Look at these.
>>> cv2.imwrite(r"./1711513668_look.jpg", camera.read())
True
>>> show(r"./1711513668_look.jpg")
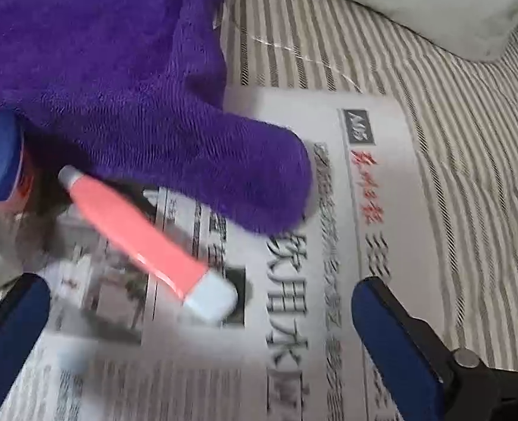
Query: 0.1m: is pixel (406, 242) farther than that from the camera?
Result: yes
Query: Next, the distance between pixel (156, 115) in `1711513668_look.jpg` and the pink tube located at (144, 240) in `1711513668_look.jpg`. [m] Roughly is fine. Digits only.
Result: 0.04
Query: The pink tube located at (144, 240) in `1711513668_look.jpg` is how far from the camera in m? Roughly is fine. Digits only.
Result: 0.12
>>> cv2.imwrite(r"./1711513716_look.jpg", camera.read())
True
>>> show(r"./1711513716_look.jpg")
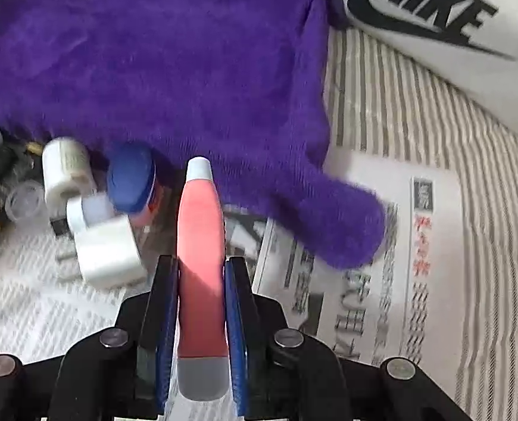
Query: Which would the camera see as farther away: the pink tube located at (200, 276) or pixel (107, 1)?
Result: pixel (107, 1)
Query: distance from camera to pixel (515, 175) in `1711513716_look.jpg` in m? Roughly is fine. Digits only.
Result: 0.23
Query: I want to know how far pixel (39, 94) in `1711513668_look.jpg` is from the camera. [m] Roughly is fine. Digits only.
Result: 0.12
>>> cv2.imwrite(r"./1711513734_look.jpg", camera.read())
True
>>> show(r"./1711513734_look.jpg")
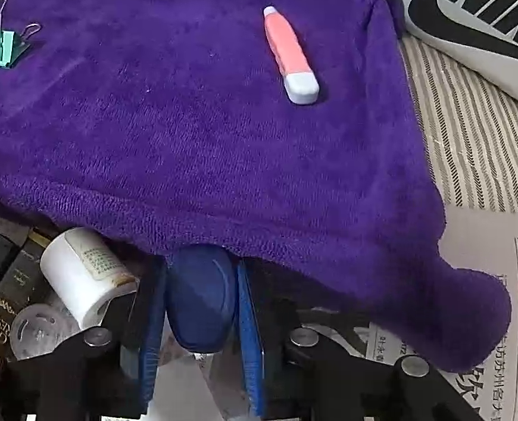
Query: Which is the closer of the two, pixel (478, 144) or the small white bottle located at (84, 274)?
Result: small white bottle located at (84, 274)
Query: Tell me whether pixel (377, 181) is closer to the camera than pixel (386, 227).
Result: no
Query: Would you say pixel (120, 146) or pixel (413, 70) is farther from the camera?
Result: pixel (413, 70)
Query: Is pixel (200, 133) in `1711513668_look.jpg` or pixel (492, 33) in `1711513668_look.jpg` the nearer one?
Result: pixel (200, 133) in `1711513668_look.jpg`
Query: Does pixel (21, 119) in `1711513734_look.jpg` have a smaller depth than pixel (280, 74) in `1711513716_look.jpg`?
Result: yes
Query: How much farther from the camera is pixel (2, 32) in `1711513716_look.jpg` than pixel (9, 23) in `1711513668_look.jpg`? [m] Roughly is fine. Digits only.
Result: 0.08
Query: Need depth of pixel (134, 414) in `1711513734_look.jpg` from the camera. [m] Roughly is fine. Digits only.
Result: 0.07
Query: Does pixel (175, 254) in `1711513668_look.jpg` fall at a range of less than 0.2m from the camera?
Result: yes
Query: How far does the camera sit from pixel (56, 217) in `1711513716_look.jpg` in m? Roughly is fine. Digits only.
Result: 0.17
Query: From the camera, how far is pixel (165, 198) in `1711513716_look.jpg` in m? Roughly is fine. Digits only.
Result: 0.20
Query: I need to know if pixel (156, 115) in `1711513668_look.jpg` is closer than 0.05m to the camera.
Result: no
